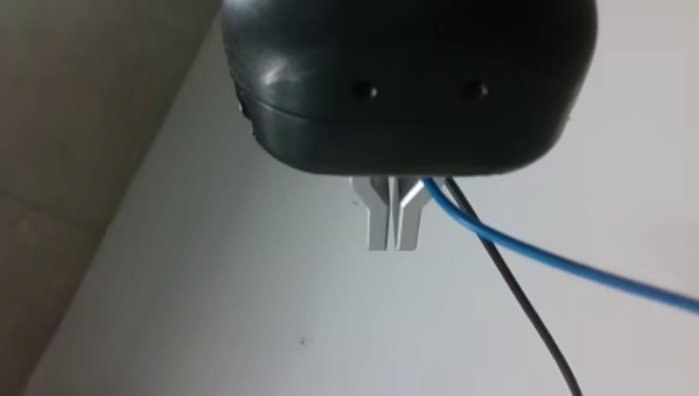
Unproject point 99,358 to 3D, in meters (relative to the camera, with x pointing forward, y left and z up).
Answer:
(1.253, 0.636, -0.362)

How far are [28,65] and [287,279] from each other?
1211 mm

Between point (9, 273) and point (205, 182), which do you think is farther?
point (9, 273)

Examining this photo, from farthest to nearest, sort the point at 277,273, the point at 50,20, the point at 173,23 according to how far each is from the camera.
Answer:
1. the point at 173,23
2. the point at 50,20
3. the point at 277,273

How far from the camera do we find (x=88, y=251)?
5.705 ft

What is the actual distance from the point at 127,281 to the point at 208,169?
366mm

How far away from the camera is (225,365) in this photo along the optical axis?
0.98 m

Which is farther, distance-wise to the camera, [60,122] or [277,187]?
[60,122]

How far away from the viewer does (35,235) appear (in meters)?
1.59

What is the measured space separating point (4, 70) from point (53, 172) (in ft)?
1.10

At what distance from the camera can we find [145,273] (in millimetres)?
1302

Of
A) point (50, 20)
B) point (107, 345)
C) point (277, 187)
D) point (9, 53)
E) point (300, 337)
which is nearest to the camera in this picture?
point (300, 337)

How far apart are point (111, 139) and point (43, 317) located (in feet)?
2.10

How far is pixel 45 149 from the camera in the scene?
1.61 metres

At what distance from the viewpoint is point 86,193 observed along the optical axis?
173.0 cm

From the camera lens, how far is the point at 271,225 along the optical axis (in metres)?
1.08

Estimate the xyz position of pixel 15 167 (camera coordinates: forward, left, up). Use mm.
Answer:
(1537, 1040, 141)

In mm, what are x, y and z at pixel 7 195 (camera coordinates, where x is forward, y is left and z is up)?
(1521, 1054, 55)

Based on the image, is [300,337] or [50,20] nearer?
[300,337]

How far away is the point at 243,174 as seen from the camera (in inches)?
48.87

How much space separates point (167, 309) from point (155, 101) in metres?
1.05

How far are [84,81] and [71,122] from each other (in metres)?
0.15

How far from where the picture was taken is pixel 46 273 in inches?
64.06
